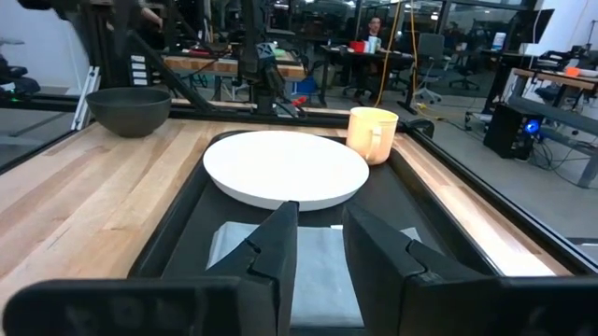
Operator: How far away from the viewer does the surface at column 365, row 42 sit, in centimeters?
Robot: 354.8
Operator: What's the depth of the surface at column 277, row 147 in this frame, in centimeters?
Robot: 57.8
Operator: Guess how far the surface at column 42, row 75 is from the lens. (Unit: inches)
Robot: 134.1
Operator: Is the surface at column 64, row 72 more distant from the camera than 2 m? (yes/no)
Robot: Yes.
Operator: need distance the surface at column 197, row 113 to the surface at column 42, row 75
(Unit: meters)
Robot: 3.867
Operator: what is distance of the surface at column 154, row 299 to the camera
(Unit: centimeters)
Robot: 3.5
